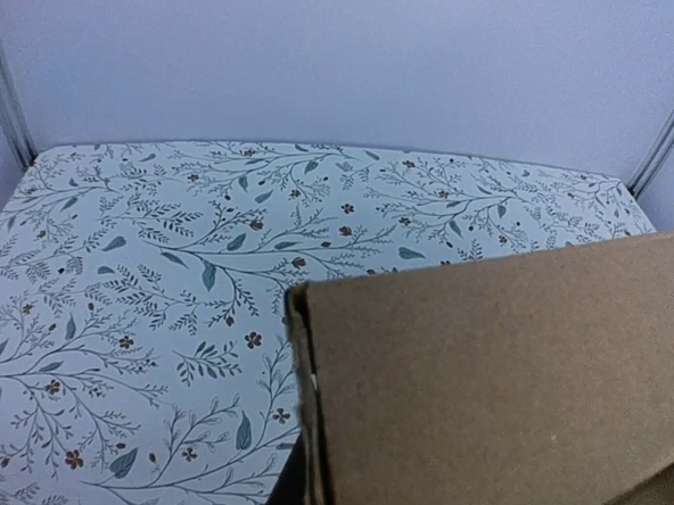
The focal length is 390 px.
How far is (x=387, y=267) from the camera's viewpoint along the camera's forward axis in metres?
0.438

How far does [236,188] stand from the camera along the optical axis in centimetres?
49.3

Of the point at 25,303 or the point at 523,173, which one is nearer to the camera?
the point at 25,303

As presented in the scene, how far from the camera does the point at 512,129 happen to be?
575 millimetres

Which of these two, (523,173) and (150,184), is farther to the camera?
(523,173)

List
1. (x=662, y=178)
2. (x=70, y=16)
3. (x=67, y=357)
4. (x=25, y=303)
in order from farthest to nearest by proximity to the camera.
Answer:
(x=662, y=178)
(x=70, y=16)
(x=25, y=303)
(x=67, y=357)

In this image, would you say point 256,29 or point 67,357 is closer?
point 67,357

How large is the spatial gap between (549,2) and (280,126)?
17.27 inches

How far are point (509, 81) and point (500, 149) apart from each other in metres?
0.130

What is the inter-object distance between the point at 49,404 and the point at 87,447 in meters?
0.061

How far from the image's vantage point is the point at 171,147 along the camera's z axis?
0.537m

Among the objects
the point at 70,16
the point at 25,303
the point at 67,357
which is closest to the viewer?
the point at 67,357

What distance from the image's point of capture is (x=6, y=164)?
0.456 m

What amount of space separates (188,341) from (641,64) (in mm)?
786

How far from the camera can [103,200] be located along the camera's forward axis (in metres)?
0.451

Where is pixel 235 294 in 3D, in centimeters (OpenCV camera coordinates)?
(-10.5, 4.3, 39.1)

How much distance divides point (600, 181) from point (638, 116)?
153mm

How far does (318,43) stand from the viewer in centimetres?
45.8

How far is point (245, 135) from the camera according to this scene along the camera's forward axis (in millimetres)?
560

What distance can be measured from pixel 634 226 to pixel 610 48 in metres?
0.317

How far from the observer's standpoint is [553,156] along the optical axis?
2.037 feet

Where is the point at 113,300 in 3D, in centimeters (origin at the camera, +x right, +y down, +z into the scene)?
(-23.6, 5.3, 36.3)

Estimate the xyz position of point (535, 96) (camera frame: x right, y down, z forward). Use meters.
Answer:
(0.316, -0.247, 0.527)
